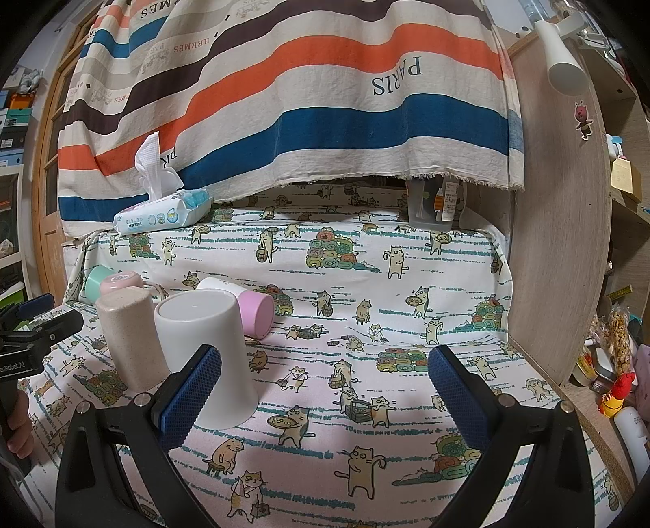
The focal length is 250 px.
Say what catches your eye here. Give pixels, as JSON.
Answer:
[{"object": "wooden panel", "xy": [561, 203]}]

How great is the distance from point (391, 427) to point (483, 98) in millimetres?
428

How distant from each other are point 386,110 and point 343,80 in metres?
0.084

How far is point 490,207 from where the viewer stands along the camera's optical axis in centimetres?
38.1

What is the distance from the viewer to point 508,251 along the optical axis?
0.339 m

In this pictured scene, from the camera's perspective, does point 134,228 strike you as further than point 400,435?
Yes

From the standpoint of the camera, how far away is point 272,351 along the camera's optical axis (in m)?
0.310

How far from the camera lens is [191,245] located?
38.3 centimetres

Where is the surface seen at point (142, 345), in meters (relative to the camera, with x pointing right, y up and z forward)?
(-0.193, -0.075, 0.205)

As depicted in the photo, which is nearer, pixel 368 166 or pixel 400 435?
pixel 400 435

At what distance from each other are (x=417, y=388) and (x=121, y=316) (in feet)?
1.042

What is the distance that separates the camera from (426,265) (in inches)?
14.34

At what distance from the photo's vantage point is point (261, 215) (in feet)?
1.515

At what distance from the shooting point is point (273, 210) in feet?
1.536

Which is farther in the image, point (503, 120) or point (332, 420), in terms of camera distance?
point (503, 120)

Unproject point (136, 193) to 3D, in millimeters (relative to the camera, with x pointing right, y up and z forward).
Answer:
(-455, 195, 452)

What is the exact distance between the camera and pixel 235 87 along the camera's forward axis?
0.335 meters

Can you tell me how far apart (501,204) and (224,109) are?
52.4 cm
